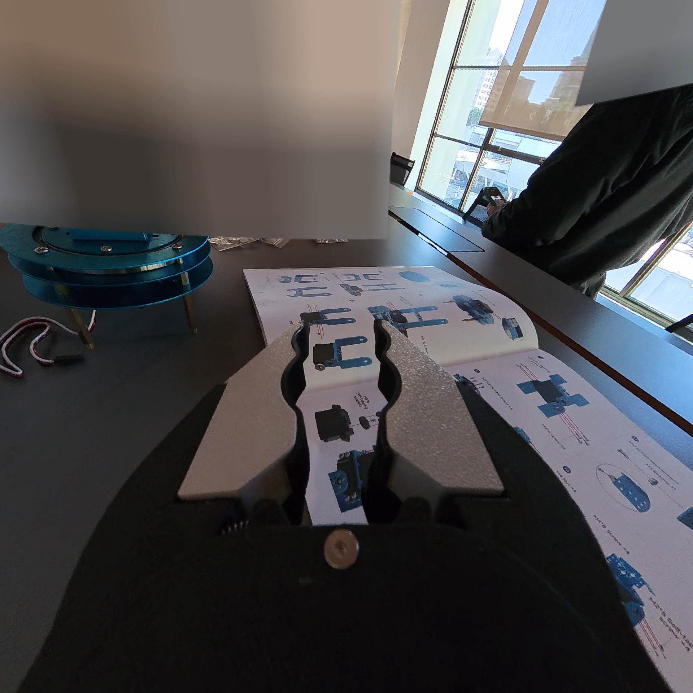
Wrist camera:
Along the viewing direction, how far away is the dark jacket at <607, 187> (centimetres)? Spell it out.
Sixty-four centimetres

What's the range from the camera to the dark table at <112, 393> (centimetres)? Spell it out.
Nineteen centimetres

is the spot at pixel <3, 293> closer than 40 centimetres to the camera
Yep

I need the actual distance from the spot at pixel <337, 387> to the dark table at <112, 393>, not the on-screen one. I need it in centimetres. Spell it out.
Fifteen centimetres

Depth reading at the spot at pixel <101, 385> (centimetres)? Spell it out.
Twenty centimetres

how far is it the dark jacket at <607, 187> to the spot at pixel <3, 293>
I need it in centimetres. Spell it out.
One hundred one centimetres

